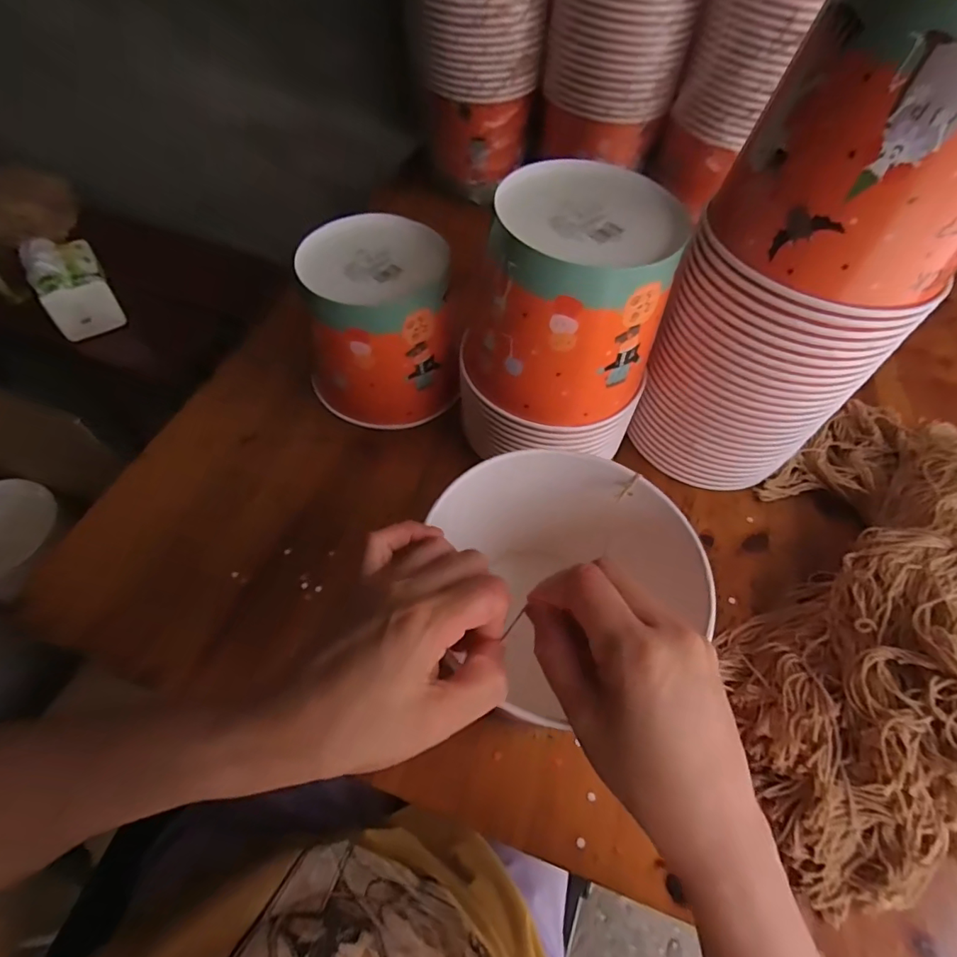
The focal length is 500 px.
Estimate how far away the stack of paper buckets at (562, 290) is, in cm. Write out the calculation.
Edges: (604, 163), (541, 448)
Actual size ≈ 23.6 cm
Size in pixels = √((604 − 541)² + (448 − 163)²) = 292 px
Depth = focal length × actual size / size in pixels = 500 × 23.6 / 292 = 40.4 cm
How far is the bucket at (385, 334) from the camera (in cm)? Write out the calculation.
Edges: (376, 212), (376, 430)
Actual size ≈ 20.4 cm
Size in pixels = 430 − 212 = 218 px
Depth = focal length × actual size / size in pixels = 500 × 20.4 / 218 = 46.8 cm
